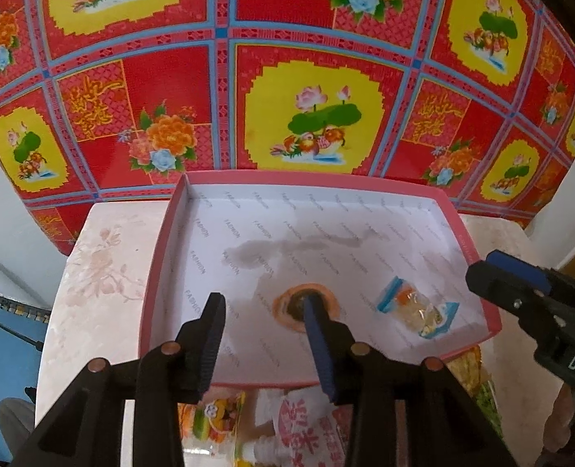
> So how far is the pink-rimmed tray located at x=158, y=267 from the orange wrapper located at x=294, y=304, in centimetres? No need to be exact. Tell me briefly.
About 10 centimeters.
> So how far is the spot at x=153, y=136 from the spot at x=253, y=344, in centimetres? No need to be exact. Tell me briefly.
About 18 centimeters.
> So how far is the spot at x=257, y=205 from the spot at x=428, y=159, in centimetres? No need to be exact. Tell me briefly.
About 18 centimeters.
> So how far is the spot at x=121, y=122 from the spot at x=244, y=307, in centimetres? No need to be exact. Tell me briefly.
About 18 centimeters.
> What depth would a depth sensor at the camera report for the orange wrapper located at x=294, y=304, in centimetres? No need to be exact. Tell me briefly.
Depth: 18 centimeters.
> Now determine: the pink-rimmed tray located at x=158, y=267 or the spot at x=257, y=205, which is farther from the camera? Tell me briefly.
the spot at x=257, y=205
> Depth reading at the spot at x=189, y=57, in centimetres? No need to be exact. Answer in a sentence.
The camera is 13 centimeters from the spot at x=189, y=57.
